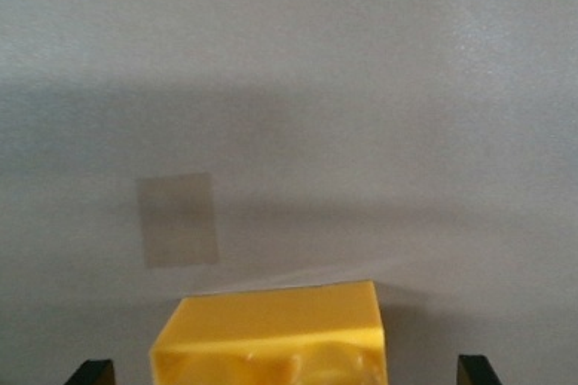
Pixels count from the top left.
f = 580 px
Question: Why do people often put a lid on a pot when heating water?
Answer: The lid keeps heat in, so the water boils sooner.

Question: Alignment to the yellow block at (272, 384), two components please: lateral and vertical. Report lengths in meters. Answer in a sentence.
Answer: 0.004 m left and 0.001 m down should do it.

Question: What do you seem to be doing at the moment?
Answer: I seem to be lining up my gripper with the yellow object, perhaps to pick it up or having just let it go.

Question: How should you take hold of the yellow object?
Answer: Grip it gently by opposite sides.

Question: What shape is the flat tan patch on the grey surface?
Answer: It is roughly a rectangle, a bit taller than it is wide.

Question: How far does the yellow block at (272, 384) lie from the point of view of this shot, in meters? Tell me briefly.
Answer: Somewhere near 0.157 m.

